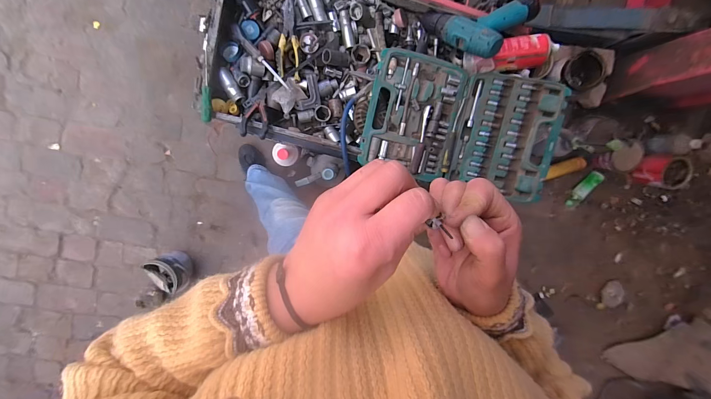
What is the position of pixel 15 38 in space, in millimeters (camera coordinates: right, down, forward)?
(-1346, -640, 1190)

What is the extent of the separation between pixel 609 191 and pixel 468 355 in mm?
1690

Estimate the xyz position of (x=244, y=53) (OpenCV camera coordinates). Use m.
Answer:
(-0.231, -0.305, 0.626)

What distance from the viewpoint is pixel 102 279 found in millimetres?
1298

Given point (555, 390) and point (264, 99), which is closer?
point (555, 390)

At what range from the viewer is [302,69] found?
0.640m

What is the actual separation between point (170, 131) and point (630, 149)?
1.977 metres

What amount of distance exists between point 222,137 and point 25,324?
1.149 m

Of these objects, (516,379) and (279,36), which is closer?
(516,379)

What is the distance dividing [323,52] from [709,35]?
1.282 meters

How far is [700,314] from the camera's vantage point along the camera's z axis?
5.525ft

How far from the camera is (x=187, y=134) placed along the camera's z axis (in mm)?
1301

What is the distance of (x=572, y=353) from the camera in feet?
5.323

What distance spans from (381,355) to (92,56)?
5.369 feet

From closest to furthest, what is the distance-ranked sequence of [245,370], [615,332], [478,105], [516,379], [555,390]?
1. [245,370]
2. [516,379]
3. [555,390]
4. [478,105]
5. [615,332]

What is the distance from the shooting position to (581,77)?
1208 mm

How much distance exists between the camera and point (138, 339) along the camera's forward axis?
9.55 inches

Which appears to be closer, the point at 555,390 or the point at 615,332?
the point at 555,390

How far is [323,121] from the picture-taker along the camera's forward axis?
0.676 metres

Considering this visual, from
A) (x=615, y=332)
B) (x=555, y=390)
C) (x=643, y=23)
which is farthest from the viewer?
(x=615, y=332)

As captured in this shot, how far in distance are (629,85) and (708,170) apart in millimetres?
600

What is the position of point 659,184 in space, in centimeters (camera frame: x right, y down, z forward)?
(137.3, -7.0, 135.6)

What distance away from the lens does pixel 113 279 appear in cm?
130.6
